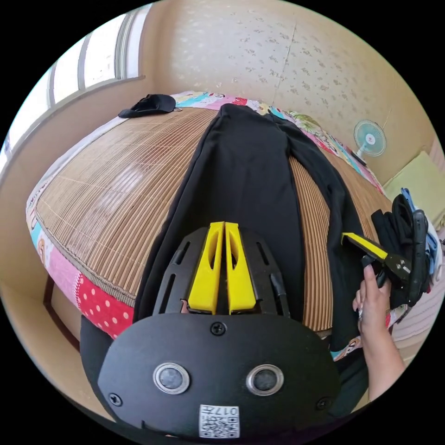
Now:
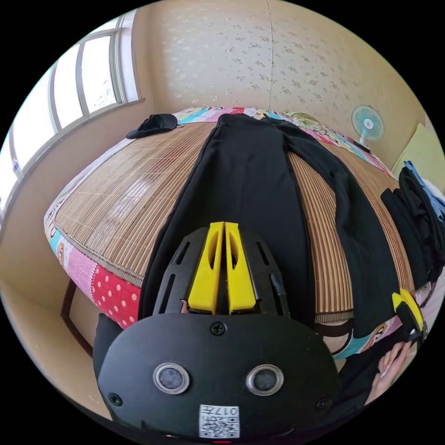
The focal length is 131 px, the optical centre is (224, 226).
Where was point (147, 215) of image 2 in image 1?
[135, 218]
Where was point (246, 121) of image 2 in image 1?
[249, 115]
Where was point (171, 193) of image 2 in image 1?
[164, 192]
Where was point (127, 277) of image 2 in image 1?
[116, 294]
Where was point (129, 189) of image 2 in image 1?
[115, 180]
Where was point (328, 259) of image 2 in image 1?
[317, 282]
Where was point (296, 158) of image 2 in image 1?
[297, 165]
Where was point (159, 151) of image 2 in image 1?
[152, 137]
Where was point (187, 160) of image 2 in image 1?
[182, 152]
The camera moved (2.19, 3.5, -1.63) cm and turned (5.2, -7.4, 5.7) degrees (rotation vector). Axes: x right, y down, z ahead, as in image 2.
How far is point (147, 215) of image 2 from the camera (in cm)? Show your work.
In image 1: (135, 218)
Lens distortion: too large to triangulate
Depth by eye: about 19.7 cm
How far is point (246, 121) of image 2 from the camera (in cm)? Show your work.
In image 1: (249, 115)
Lens distortion: too large to triangulate
Depth by eye: about 39.5 cm
